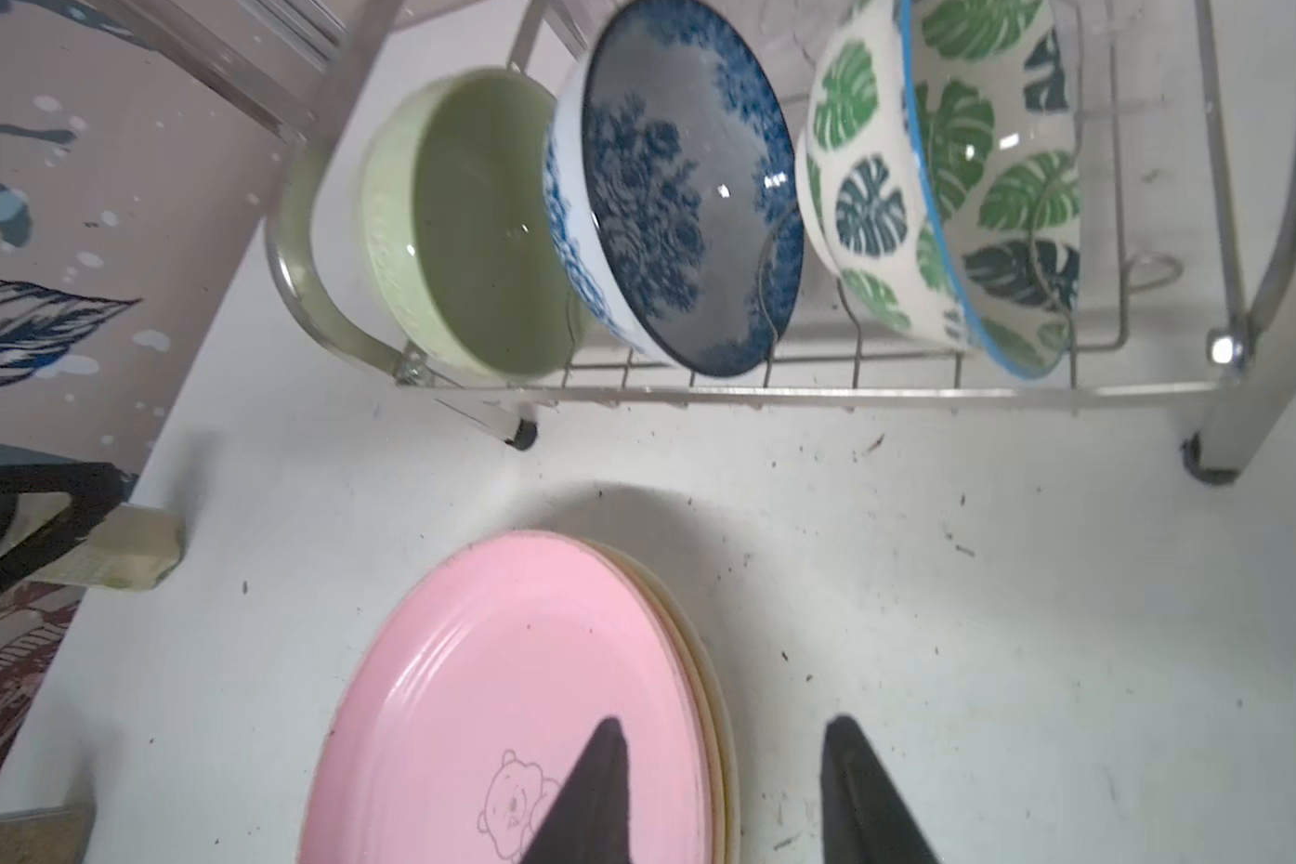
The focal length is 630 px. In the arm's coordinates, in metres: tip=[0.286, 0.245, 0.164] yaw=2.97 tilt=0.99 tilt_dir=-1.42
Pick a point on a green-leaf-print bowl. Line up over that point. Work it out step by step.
Green-leaf-print bowl: pixel (966, 160)
Spot straight below the gripper: (907, 728)
Gap right in the picture ≈ 0.053 m
Gap up in the picture ≈ 0.168 m
Picture right, in the arm's axes = (cos(yaw), sin(yaw)) = (cos(2.97), sin(2.97)) = (-0.985, 0.171)
Picture up, in the arm's axes = (-sin(yaw), cos(yaw)) = (-0.171, -0.985)
Move = gap right · picture right + gap up · picture up = 0.053 · (-0.985, 0.171) + 0.168 · (-0.171, -0.985) = (-0.081, -0.156) m
New position = tip + move = (0.286, 0.245) + (-0.081, -0.156) = (0.205, 0.089) m
Distance to move = √((-0.081)² + (-0.156)²) = 0.176 m
Lined up before moving (within 0.02 m)? 0.176 ≥ 0.02, so no
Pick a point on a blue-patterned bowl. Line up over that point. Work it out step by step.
Blue-patterned bowl: pixel (669, 160)
Spot straight below the gripper: (907, 728)
Gap right in the picture ≈ -0.055 m
Gap up in the picture ≈ 0.194 m
Picture right, in the arm's axes = (cos(yaw), sin(yaw)) = (cos(2.97), sin(2.97)) = (-0.985, 0.171)
Picture up, in the arm's axes = (-sin(yaw), cos(yaw)) = (-0.171, -0.985)
Move = gap right · picture right + gap up · picture up = -0.055 · (-0.985, 0.171) + 0.194 · (-0.171, -0.985) = (0.021, -0.200) m
New position = tip + move = (0.286, 0.245) + (0.021, -0.200) = (0.307, 0.045) m
Distance to move = √(0.021² + (-0.200)²) = 0.201 m
Lined up before moving (within 0.02 m)? 0.201 ≥ 0.02, so no
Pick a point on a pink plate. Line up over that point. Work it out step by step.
Pink plate: pixel (520, 648)
Spot straight below the gripper: (907, 728)
Gap right in the picture ≈ -0.161 m
Gap up in the picture ≈ 0.030 m
Picture right, in the arm's axes = (cos(yaw), sin(yaw)) = (cos(2.97), sin(2.97)) = (-0.985, 0.171)
Picture up, in the arm's axes = (-sin(yaw), cos(yaw)) = (-0.171, -0.985)
Move = gap right · picture right + gap up · picture up = -0.161 · (-0.985, 0.171) + 0.030 · (-0.171, -0.985) = (0.153, -0.057) m
New position = tip + move = (0.286, 0.245) + (0.153, -0.057) = (0.439, 0.188) m
Distance to move = √(0.153² + (-0.057)²) = 0.163 m
Lined up before moving (within 0.02 m)? 0.163 ≥ 0.02, so no
